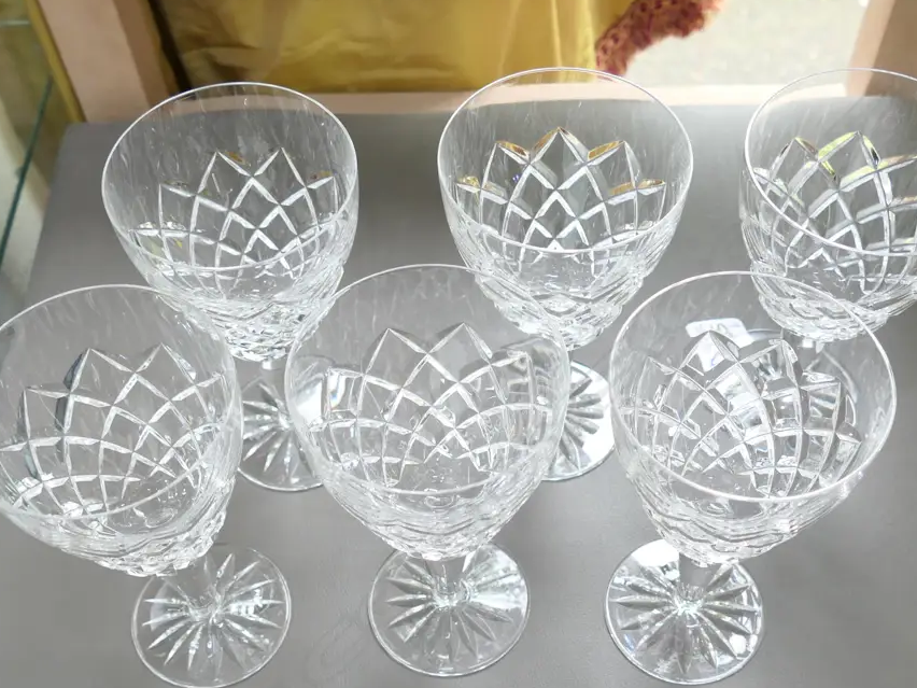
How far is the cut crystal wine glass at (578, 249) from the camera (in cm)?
49.3
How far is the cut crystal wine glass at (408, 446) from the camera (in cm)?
45.0
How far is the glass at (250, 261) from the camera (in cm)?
49.2
